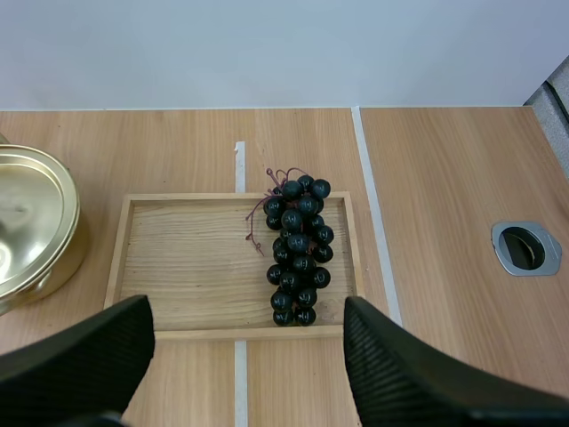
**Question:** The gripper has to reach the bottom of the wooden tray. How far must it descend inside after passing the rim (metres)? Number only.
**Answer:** 0.015

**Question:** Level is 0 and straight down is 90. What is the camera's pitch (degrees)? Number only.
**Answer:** 64

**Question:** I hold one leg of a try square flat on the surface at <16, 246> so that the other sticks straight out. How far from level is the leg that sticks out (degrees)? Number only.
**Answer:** 81

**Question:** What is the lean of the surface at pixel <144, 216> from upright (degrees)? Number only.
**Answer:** 87

